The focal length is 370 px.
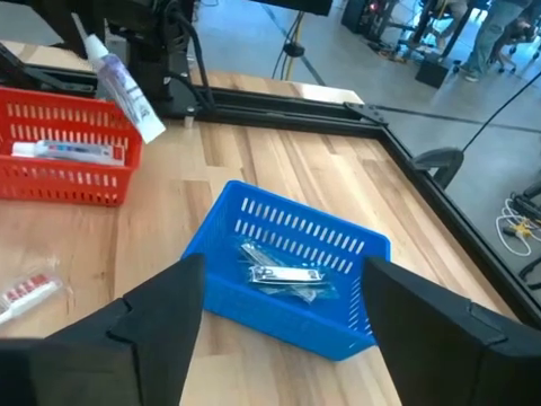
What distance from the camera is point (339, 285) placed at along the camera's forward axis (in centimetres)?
33.9

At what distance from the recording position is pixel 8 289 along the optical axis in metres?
0.254

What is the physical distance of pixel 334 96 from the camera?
676 millimetres

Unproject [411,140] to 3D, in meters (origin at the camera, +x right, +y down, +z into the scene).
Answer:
(0.989, -0.438, 2.593)

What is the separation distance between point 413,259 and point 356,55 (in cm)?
386.8

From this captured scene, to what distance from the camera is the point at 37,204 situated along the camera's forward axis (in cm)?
32.2

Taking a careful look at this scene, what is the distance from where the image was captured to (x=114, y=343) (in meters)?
0.057

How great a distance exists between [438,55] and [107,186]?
167.47 inches

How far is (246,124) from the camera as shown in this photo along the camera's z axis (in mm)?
523

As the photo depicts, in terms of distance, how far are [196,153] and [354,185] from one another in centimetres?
20.7

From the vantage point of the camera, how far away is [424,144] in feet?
8.505

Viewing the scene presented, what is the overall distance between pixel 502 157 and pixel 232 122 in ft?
9.399

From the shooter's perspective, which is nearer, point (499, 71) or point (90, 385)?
point (90, 385)

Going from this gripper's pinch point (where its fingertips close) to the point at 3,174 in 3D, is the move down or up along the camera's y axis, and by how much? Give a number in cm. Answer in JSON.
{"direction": "up", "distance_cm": 4.2}

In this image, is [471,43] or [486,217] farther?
[471,43]

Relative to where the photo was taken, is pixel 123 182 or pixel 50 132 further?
pixel 50 132

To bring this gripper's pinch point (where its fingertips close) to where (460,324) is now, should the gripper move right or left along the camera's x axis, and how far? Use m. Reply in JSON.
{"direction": "right", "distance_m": 0.027}

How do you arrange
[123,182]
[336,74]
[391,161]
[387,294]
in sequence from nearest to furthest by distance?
[387,294]
[123,182]
[391,161]
[336,74]

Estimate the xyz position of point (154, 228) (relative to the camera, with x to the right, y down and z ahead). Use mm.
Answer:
(-108, 24, 338)

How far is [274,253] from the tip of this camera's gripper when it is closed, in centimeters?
23.8

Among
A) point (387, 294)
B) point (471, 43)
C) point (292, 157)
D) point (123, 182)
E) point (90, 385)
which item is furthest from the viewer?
point (471, 43)

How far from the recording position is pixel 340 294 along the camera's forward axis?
0.331 metres

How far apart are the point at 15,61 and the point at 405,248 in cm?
48.7

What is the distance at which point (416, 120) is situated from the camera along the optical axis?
2903 mm

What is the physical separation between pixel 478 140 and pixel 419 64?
1434 millimetres

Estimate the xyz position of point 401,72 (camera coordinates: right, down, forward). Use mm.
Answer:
(1340, -1332, 3775)

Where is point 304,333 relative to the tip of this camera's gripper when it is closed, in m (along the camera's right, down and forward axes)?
(0.018, 0.075, 0.153)
